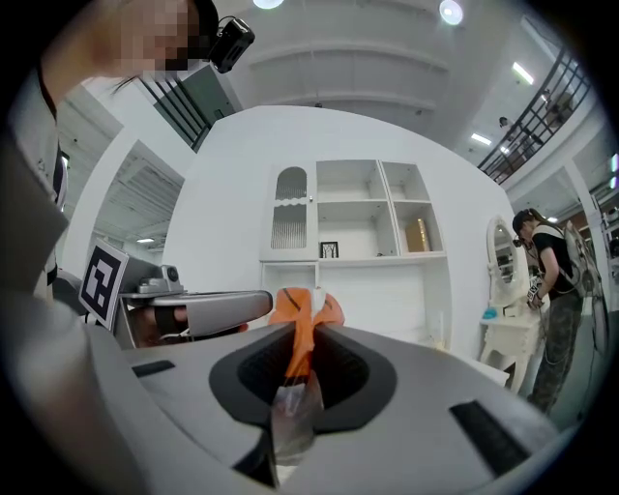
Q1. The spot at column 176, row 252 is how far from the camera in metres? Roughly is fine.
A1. Maybe 1.07 meters.

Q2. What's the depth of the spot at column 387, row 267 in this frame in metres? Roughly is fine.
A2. It's about 0.84 meters away.

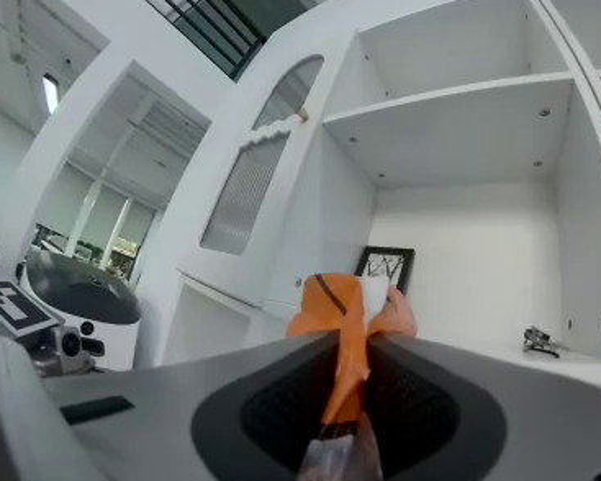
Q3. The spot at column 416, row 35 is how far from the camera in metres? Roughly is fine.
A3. Maybe 0.39 meters.

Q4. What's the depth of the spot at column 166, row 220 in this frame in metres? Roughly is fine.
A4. It's about 1.59 meters away.

